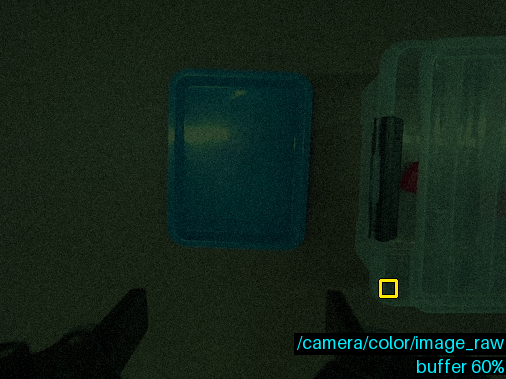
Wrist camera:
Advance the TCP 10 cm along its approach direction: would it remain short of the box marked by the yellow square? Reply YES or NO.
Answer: YES.
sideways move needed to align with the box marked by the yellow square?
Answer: About 21.9 cm to the right, I think.
